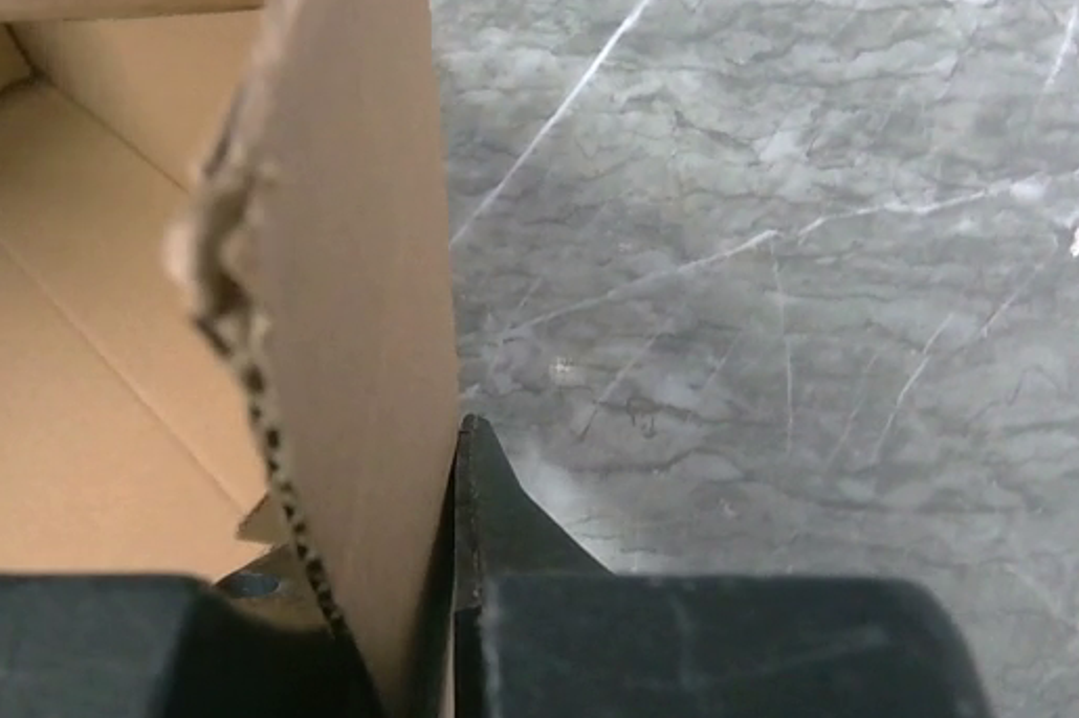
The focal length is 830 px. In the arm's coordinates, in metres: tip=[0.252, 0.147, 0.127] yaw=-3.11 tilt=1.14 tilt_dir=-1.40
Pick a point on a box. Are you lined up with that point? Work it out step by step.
Box: pixel (53, 47)
Spot straight below the gripper: (581, 481)
Error right in the image ≈ -0.182 m
Error up in the image ≈ 0.158 m
Image right, in the arm's axes = (cos(yaw), sin(yaw)) = (cos(-3.11), sin(-3.11)) = (-1.000, -0.032)
Image up, in the arm's axes = (-sin(yaw), cos(yaw)) = (0.032, -1.000)
Move = error right × image right + error up × image up = -0.182 × (-1.000, -0.032) + 0.158 × (0.032, -1.000) = (0.187, -0.152) m
Target = tip + move = (0.252, 0.147) + (0.187, -0.152) = (0.439, -0.005) m
Length of the move = √(0.187² + (-0.152)²) = 0.241 m
Lined up (within 0.02 m)? 0.241 ≥ 0.02, so no
